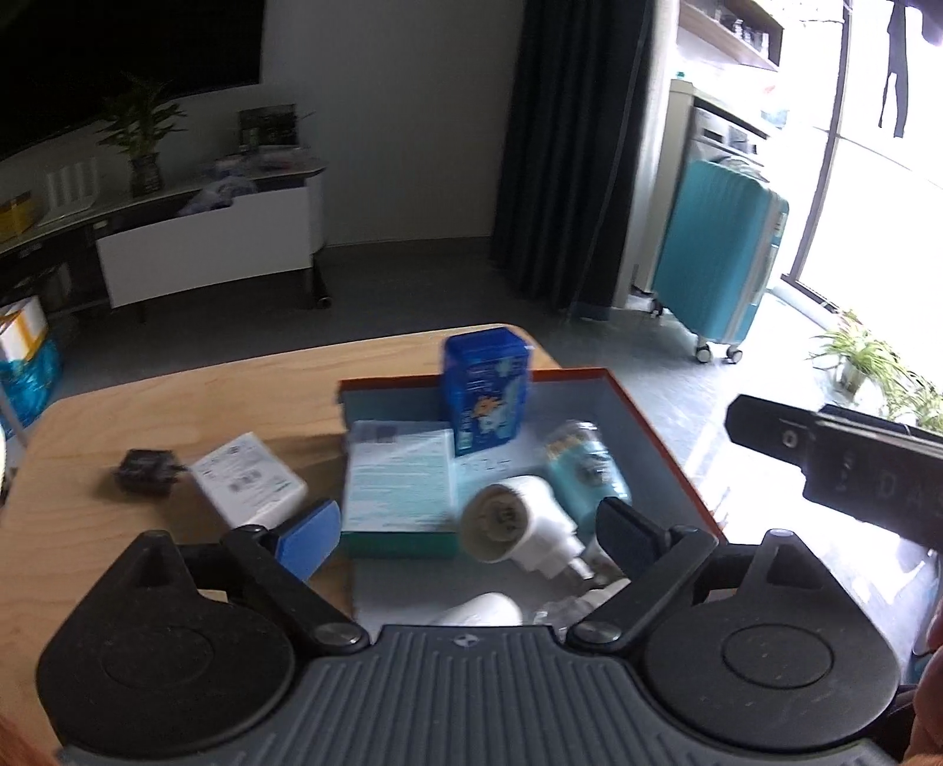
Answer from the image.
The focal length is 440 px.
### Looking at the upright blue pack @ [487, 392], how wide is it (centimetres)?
6.3 centimetres wide.

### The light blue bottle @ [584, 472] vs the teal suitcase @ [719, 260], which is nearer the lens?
The light blue bottle is the nearer one.

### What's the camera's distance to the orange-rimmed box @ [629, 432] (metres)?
The camera is 0.328 metres from the orange-rimmed box @ [629, 432].

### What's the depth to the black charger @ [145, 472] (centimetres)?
I'd estimate 25.4 centimetres.

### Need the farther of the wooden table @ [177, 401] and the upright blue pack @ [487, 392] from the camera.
Probably the wooden table.

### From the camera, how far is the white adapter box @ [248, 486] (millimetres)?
Roughly 255 millimetres.

